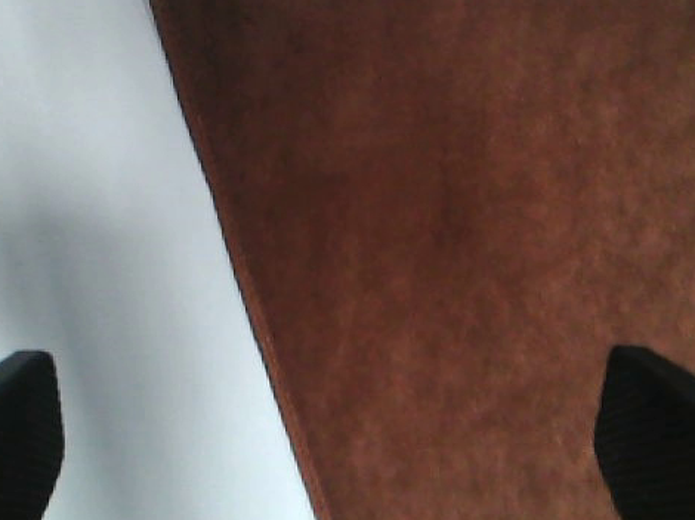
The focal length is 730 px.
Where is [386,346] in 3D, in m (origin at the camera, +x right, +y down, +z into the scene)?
(0.012, 0.027, 0.235)

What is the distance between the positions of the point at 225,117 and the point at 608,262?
0.137 metres

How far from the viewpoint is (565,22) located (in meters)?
0.237

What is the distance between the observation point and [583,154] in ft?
0.802

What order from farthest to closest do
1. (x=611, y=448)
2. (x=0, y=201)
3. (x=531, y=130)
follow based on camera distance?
(x=531, y=130) > (x=0, y=201) > (x=611, y=448)

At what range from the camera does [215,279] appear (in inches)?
8.62

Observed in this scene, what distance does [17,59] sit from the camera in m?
0.198

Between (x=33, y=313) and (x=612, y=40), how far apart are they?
0.201 metres

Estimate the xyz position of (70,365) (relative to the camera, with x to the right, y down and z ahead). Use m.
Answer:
(-0.080, 0.030, 0.211)

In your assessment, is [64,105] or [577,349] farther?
[577,349]

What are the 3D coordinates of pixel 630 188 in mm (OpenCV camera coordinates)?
(96, -25, 250)

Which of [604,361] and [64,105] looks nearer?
[64,105]

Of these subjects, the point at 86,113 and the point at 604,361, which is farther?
the point at 604,361

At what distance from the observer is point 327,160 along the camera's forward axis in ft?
0.731

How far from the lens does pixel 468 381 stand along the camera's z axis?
0.243 metres

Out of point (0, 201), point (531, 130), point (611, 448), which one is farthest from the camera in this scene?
point (531, 130)

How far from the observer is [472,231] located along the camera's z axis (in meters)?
0.237

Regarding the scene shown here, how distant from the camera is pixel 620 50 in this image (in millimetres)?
243

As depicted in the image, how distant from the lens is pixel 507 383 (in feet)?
0.810

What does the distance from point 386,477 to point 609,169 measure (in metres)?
0.126

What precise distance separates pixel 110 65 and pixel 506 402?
16.4 cm

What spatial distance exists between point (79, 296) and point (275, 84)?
0.084 m
